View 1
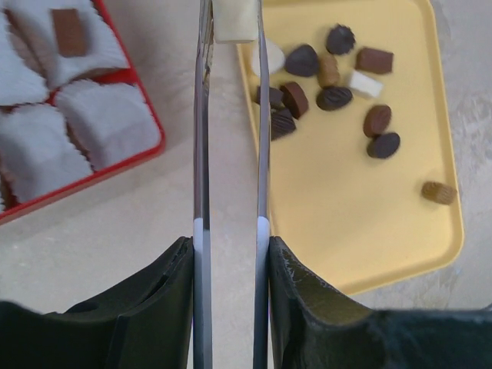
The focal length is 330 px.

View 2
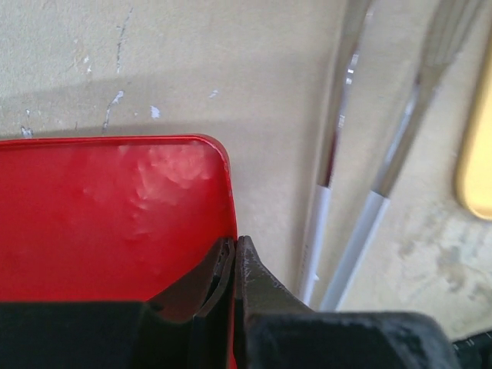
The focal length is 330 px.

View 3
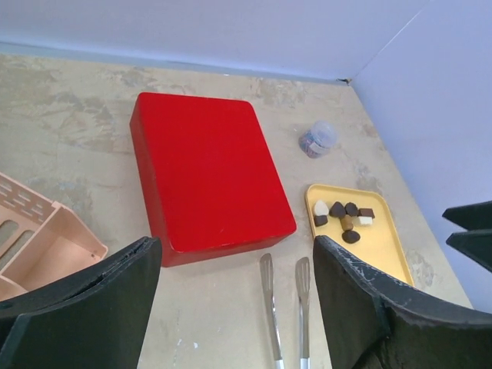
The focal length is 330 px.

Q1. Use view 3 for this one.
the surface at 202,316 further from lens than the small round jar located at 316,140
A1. No

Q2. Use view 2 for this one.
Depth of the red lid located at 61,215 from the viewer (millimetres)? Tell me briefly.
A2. Depth: 180 millimeters.

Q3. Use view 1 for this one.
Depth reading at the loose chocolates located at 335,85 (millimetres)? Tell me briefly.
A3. 334 millimeters, roughly.

